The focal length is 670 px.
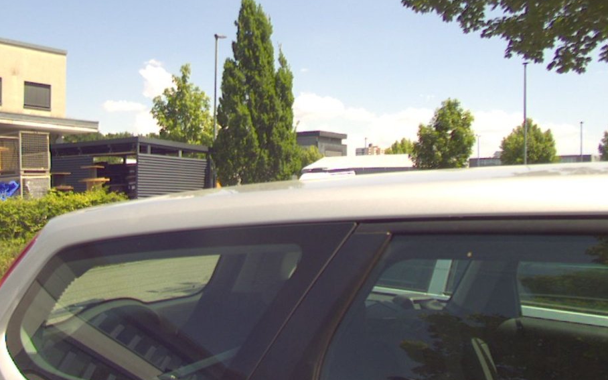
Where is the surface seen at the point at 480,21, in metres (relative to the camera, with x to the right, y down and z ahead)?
(2.66, -2.57, 11.31)

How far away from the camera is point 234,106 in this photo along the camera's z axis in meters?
26.9

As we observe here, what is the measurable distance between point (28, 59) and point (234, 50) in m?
11.5

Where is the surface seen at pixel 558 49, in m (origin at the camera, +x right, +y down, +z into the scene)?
(3.83, -2.12, 11.49)

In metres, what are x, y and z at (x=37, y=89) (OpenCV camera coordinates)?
(-13.52, -5.01, 32.20)

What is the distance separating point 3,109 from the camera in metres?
30.4

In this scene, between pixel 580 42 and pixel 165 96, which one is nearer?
pixel 580 42

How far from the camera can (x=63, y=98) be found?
33416 mm

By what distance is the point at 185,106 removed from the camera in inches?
1310

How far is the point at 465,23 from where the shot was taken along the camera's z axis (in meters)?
11.4

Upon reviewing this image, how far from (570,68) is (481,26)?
4.92 ft

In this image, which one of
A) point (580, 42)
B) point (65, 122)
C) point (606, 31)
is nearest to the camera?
point (606, 31)

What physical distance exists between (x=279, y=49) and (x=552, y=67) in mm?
16874

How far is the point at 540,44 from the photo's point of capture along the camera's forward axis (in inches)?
457

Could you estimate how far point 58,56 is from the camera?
109 ft

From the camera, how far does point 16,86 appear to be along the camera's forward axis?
1222 inches

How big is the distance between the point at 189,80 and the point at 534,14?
2649cm

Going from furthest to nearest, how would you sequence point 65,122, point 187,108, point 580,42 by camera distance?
1. point 187,108
2. point 65,122
3. point 580,42

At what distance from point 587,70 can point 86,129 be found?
24464 millimetres

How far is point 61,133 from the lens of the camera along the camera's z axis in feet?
102

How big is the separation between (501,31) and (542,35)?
0.67 meters

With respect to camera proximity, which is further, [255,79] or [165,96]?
[165,96]

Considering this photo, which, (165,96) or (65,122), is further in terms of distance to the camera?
(165,96)
